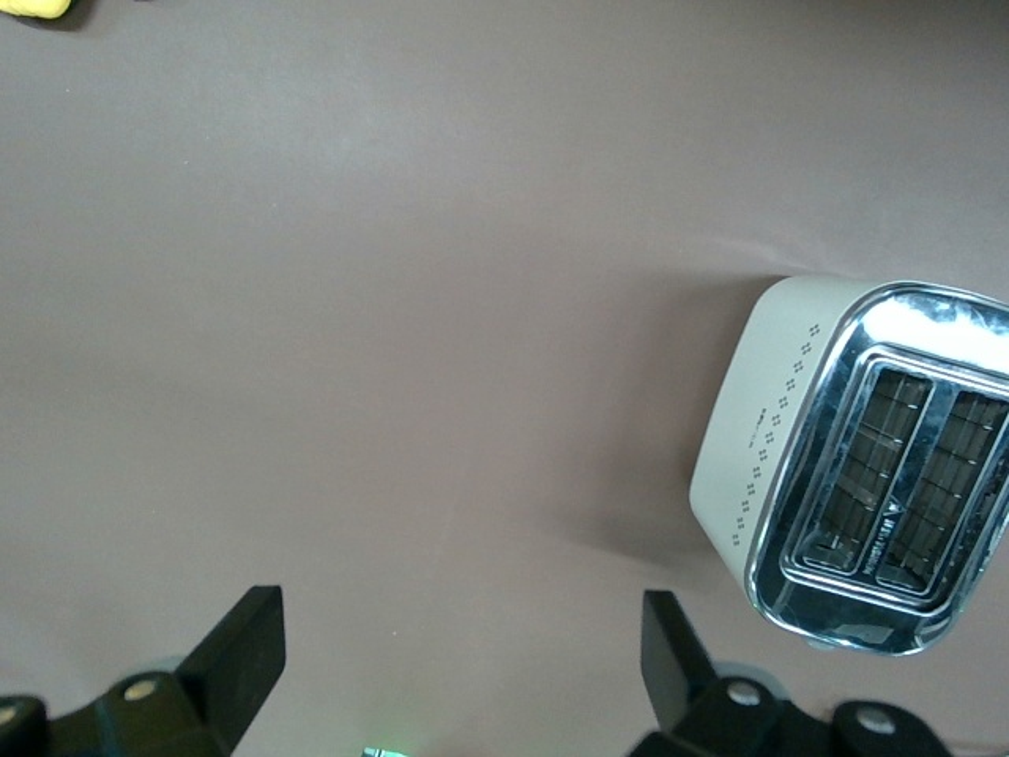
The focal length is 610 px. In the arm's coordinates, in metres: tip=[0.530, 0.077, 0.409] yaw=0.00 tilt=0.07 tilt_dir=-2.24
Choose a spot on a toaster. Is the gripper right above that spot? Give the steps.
Toaster: pixel (858, 467)
Spot straight below the gripper: (511, 369)
Offset right in the picture ~ 0.245 m
Offset up in the picture ~ -0.047 m
Picture right, in the arm's axes = (cos(yaw), sin(yaw)) = (cos(0.00), sin(0.00)) = (1.000, 0.000)
Picture up, in the arm's axes = (-sin(yaw), cos(yaw)) = (0.000, 1.000)
Move = offset right * picture right + offset up * picture up = 0.245 * (1.000, 0.000) + (-0.047) * (0.000, 1.000) = (0.245, -0.047) m
New position = tip + move = (0.530, 0.077) + (0.245, -0.047) = (0.775, 0.030) m
Distance to move = sqrt(0.245**2 + (-0.047)**2) = 0.249 m
Lined up (within 0.02 m)? 0.249 >= 0.02, so no
